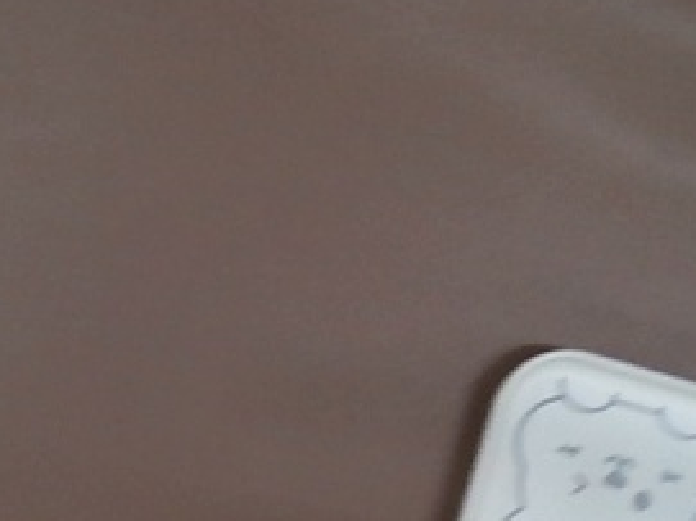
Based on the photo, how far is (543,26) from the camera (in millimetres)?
463

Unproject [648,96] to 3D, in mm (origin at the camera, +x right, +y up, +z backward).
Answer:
(132, 71, -472)

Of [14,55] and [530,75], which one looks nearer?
[14,55]

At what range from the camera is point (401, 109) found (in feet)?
1.47

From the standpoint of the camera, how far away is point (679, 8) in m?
0.48

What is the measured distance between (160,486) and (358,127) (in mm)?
178

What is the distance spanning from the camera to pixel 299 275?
0.44 metres

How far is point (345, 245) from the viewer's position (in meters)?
0.44

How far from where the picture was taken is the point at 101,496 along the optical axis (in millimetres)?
415

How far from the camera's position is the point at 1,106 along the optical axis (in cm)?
41.4

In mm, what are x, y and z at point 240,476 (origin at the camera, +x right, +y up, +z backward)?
(-47, -95, -427)

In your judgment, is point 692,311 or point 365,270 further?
point 692,311

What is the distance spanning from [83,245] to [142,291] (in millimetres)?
32

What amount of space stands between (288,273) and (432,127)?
9.0 cm

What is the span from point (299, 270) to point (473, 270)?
78mm

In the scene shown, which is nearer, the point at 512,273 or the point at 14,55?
the point at 14,55

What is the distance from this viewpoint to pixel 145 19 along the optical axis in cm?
42.8

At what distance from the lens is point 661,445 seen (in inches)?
18.23

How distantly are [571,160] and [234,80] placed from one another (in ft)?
0.50

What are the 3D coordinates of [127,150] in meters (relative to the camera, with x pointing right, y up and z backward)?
(-0.094, 0.046, -0.424)

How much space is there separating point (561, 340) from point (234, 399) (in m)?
0.15
